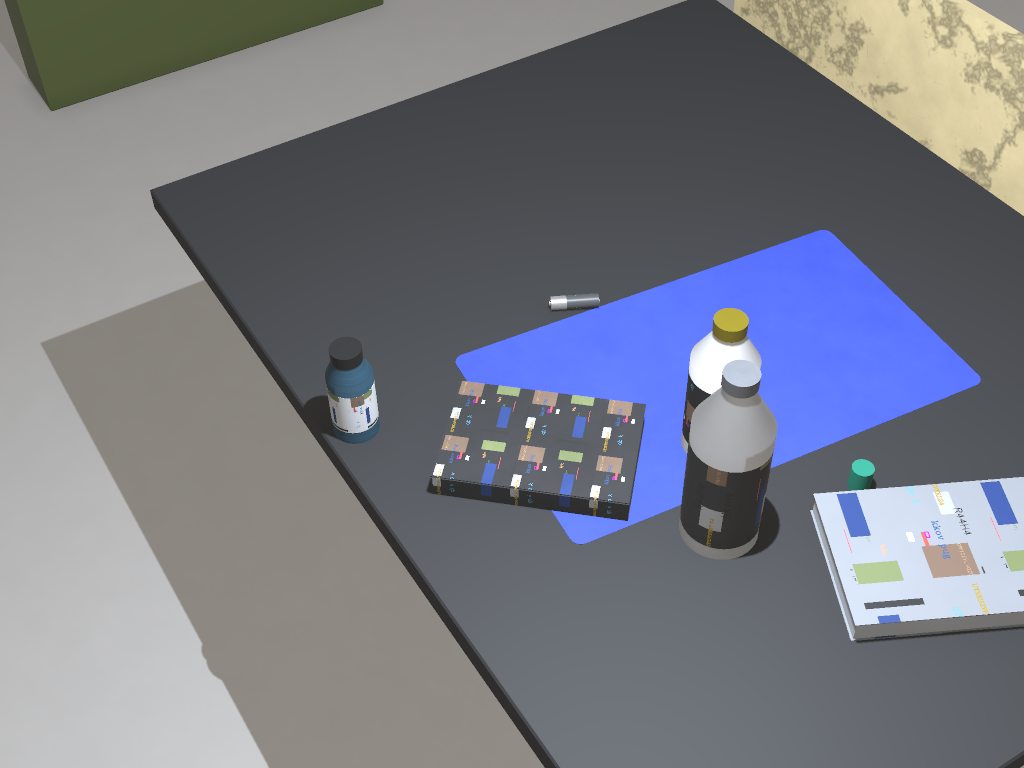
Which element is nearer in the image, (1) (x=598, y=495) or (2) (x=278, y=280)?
(1) (x=598, y=495)

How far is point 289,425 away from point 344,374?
0.967 meters

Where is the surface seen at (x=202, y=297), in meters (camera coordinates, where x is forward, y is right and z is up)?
(2.370, -0.545, 0.152)

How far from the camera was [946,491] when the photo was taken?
1.188m

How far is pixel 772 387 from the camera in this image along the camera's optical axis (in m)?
1.311

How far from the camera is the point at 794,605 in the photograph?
3.719 ft

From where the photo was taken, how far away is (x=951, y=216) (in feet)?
4.888

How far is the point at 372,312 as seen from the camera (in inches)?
54.94

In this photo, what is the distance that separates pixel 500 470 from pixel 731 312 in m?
0.249

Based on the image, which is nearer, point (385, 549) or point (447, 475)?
point (447, 475)

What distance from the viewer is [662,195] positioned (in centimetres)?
152.4

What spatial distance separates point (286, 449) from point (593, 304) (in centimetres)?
87.2

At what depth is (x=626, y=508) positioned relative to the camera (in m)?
1.186

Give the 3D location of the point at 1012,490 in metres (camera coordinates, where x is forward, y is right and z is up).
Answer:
(1.187, 0.441, -0.094)

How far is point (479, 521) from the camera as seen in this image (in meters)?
1.201

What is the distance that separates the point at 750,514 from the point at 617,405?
190mm

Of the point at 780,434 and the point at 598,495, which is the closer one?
the point at 598,495
